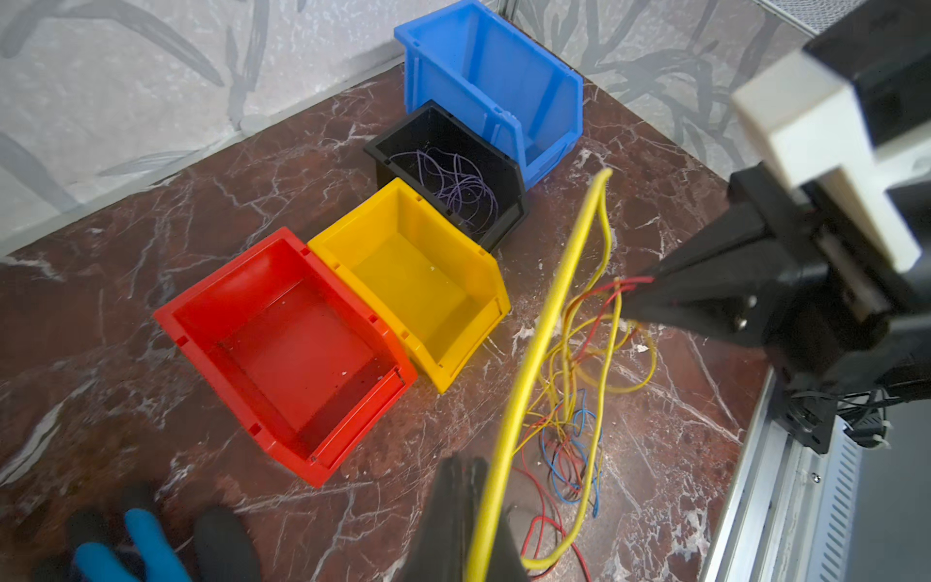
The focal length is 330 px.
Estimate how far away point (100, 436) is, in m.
0.28
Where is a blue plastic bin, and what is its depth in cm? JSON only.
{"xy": [499, 86], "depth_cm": 52.6}
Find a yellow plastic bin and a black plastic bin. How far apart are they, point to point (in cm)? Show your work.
Yellow plastic bin: at (408, 282), depth ≈ 39.2 cm
Black plastic bin: at (408, 133), depth ≈ 40.9 cm
Difference across the image ≈ 17.6 cm
Depth difference = 40.9 − 39.2 = 1.7 cm
Straight-line distance = √(difference across the image² + depth difference²) = √(17.6² + 1.7²) = 17.7 cm
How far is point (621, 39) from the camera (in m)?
0.64
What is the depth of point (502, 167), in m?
0.41
